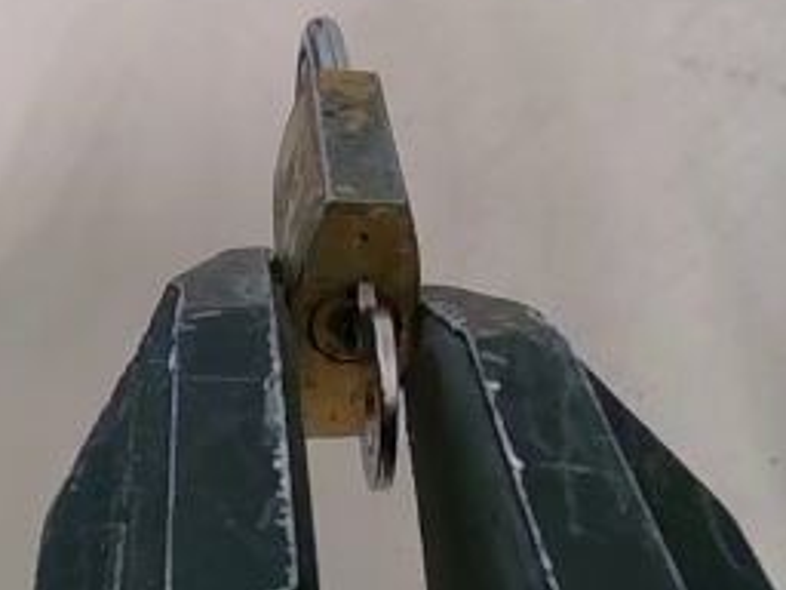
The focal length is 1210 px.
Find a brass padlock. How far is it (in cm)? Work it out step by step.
Pixel: (342, 185)
Endpoints: (280, 265), (417, 242)
Size in the image = √((417 − 280)² + (265 − 242)²) = 139 px
Actual size ≈ 1.1 cm
Distance from the camera = focal length × actual size ÷ size in the image = 1210 × 1.1 ÷ 139 = 9.6 cm
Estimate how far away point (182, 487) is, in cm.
6.7
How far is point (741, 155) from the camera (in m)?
0.175
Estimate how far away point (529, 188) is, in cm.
20.3
